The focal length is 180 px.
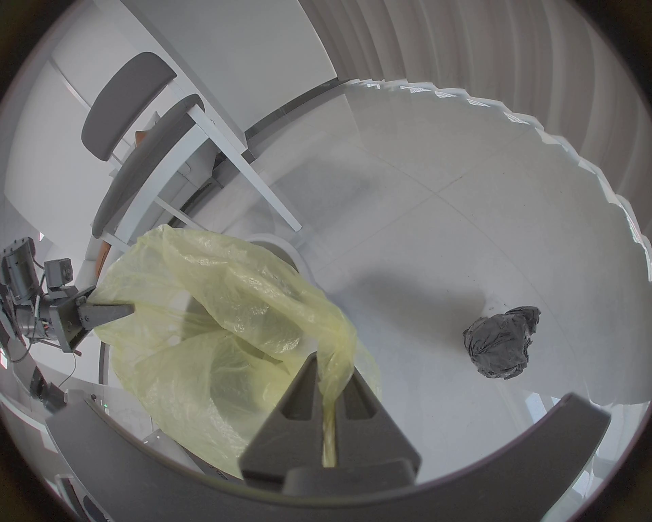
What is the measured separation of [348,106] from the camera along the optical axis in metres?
0.934

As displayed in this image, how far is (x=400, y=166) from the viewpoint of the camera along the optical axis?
0.504 meters

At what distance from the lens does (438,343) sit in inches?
10.71

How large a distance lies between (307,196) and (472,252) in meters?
0.534

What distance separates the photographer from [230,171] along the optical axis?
119.7cm

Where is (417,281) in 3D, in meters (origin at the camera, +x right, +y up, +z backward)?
(0.192, -0.041, -0.340)

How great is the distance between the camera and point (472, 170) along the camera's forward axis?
1.275ft

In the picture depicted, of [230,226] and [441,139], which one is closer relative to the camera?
[441,139]

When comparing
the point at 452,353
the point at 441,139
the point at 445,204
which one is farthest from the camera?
the point at 441,139

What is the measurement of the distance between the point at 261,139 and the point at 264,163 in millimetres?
602

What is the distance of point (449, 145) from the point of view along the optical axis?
46.1cm

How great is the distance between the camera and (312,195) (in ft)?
1.979

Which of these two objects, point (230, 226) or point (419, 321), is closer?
point (419, 321)

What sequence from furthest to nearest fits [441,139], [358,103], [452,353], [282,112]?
[282,112] > [358,103] > [441,139] > [452,353]

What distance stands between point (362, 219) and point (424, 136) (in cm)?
45.9

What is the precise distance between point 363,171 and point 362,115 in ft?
1.823

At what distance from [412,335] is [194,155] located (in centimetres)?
136.5

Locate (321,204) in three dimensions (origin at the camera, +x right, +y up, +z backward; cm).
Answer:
(-1.3, 18.6, -56.3)

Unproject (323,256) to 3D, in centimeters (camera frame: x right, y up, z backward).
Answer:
(-0.7, 1.3, -46.7)

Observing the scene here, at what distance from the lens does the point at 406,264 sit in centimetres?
36.5

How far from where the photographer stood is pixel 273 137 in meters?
1.165

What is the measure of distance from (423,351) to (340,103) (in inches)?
59.95

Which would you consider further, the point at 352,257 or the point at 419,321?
the point at 352,257
